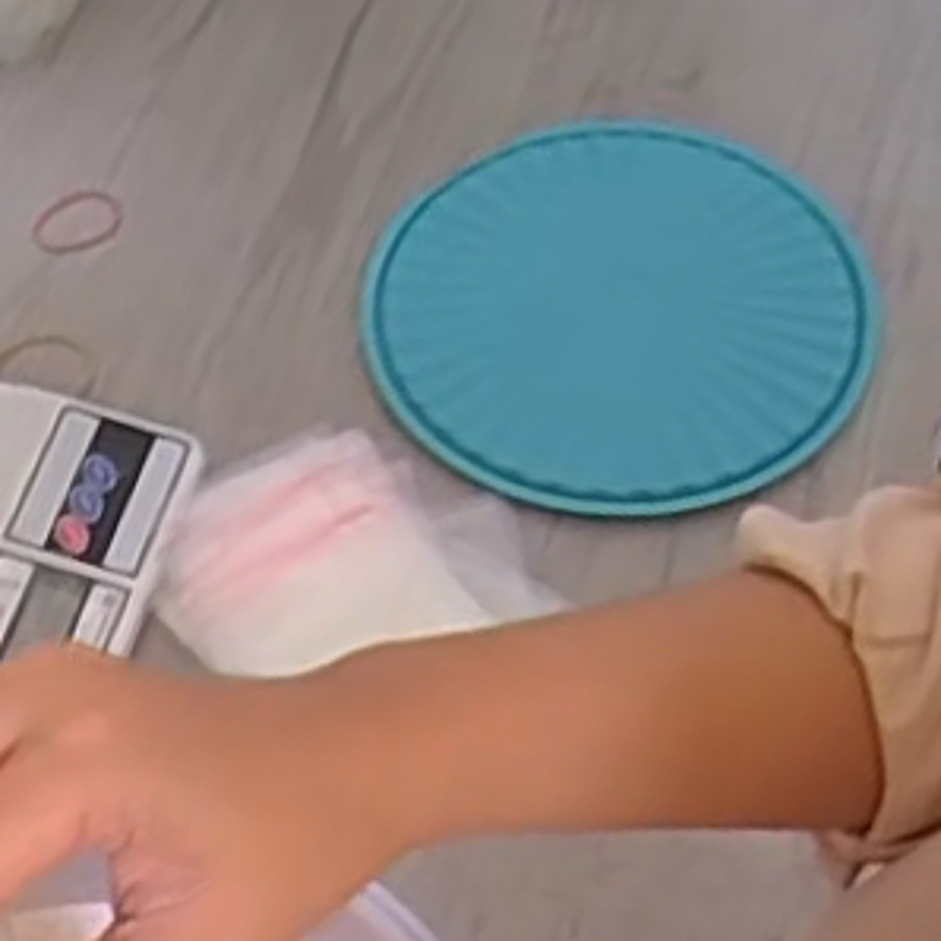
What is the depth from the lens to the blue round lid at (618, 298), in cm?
74.5
